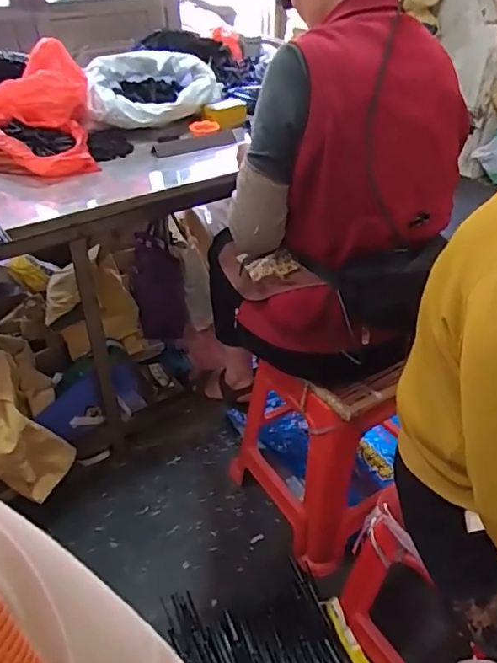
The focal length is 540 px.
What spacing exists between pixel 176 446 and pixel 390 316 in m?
0.833

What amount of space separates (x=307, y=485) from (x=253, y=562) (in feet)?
0.831

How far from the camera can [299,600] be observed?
44.70 inches

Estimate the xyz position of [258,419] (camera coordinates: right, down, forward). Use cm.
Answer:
(2.5, 23.0, 139.9)

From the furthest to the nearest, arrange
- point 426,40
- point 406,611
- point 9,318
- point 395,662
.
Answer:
point 9,318 → point 406,611 → point 395,662 → point 426,40

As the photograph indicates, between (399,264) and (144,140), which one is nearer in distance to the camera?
(399,264)

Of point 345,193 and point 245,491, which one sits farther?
point 245,491

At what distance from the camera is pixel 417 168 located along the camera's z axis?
0.853 meters

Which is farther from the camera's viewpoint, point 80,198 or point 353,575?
point 80,198

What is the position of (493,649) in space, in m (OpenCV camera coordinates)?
(0.274, 0.356, 0.602)

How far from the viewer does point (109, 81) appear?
4.755 ft

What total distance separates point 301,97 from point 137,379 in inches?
33.17

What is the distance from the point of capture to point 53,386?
1.352m

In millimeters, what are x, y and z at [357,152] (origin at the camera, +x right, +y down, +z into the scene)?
(168, -277, 833)

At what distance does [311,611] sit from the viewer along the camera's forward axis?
3.652 feet

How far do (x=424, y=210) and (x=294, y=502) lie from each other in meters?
0.700

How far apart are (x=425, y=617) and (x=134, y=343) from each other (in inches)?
39.44

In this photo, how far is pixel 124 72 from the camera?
145.3 centimetres

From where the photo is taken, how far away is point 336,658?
1053 mm

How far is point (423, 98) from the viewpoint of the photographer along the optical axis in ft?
2.678

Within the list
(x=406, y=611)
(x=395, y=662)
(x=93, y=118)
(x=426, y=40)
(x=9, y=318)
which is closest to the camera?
(x=426, y=40)

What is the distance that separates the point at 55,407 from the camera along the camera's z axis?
1.343 meters

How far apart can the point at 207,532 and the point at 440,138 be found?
3.307 ft
